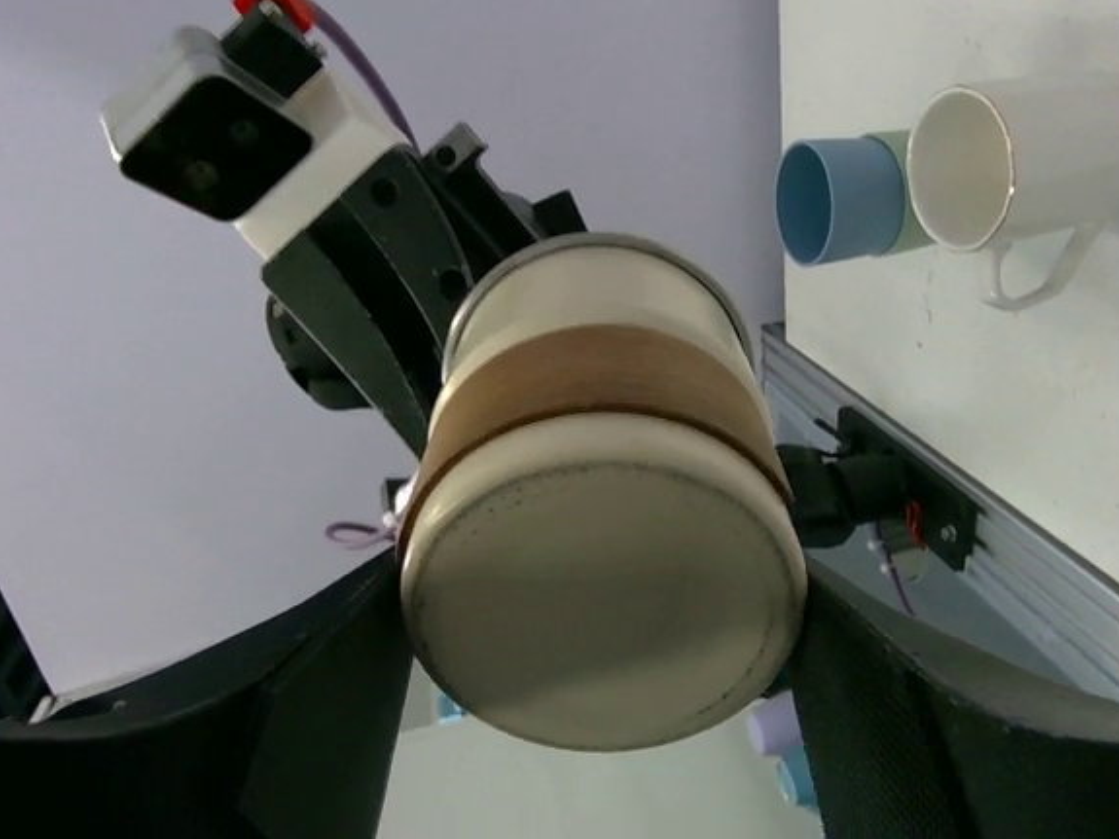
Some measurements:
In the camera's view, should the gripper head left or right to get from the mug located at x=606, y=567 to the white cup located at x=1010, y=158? Right.
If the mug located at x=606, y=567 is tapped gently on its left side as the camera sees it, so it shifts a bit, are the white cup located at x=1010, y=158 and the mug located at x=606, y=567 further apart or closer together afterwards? Closer together.
